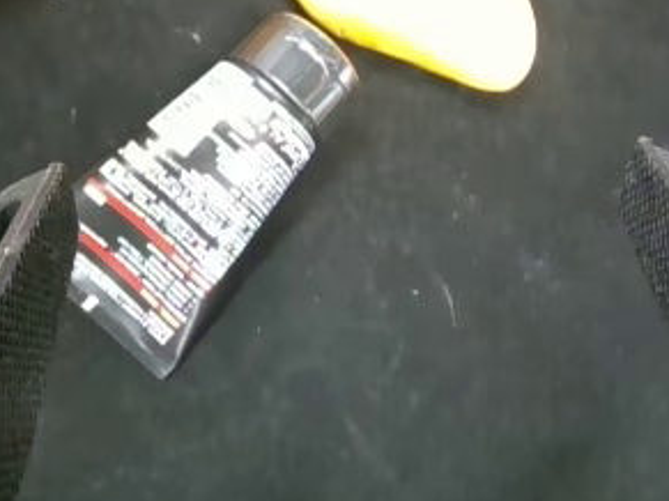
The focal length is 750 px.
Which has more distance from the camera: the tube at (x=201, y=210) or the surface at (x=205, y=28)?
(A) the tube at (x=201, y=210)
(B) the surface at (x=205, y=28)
(B)
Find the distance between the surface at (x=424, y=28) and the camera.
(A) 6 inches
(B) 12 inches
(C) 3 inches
(B)
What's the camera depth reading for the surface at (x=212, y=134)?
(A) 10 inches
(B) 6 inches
(A)
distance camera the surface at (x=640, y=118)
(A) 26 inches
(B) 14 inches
(B)
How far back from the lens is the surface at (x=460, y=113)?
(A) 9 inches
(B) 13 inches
(B)
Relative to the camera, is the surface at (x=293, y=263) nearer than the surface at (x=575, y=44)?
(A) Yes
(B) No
(A)
